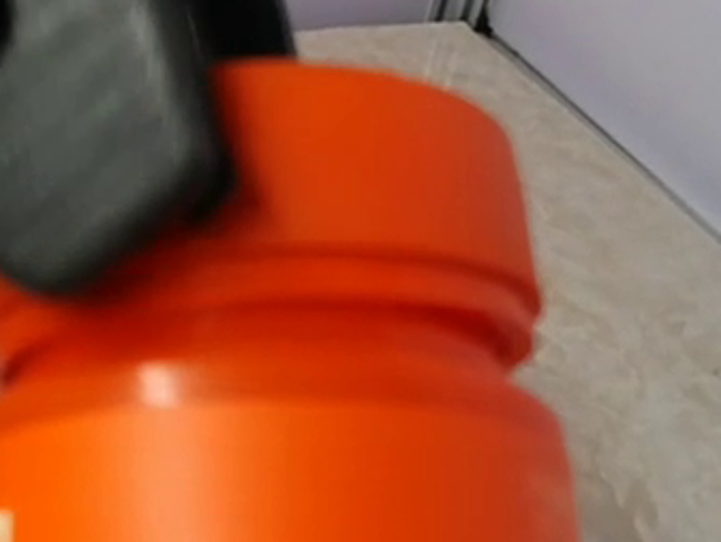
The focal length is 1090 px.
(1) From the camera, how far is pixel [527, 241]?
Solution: 9 cm.
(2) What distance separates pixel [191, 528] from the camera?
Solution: 6 cm.
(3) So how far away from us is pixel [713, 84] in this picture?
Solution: 72 cm.
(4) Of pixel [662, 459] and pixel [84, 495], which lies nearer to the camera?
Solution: Pixel [84, 495].
